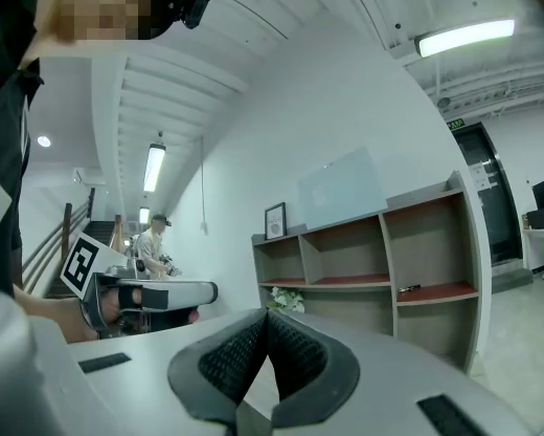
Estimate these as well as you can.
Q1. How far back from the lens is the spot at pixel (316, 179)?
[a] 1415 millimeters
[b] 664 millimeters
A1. [b]

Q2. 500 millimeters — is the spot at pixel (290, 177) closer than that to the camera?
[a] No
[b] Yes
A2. [a]

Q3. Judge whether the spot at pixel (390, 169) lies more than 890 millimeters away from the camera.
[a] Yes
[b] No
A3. [b]

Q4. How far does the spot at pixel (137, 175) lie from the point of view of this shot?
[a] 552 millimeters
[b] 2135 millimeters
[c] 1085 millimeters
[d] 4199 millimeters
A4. [b]

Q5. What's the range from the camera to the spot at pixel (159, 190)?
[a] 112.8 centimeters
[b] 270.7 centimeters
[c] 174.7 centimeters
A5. [b]

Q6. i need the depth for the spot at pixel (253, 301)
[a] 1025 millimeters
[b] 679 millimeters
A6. [a]

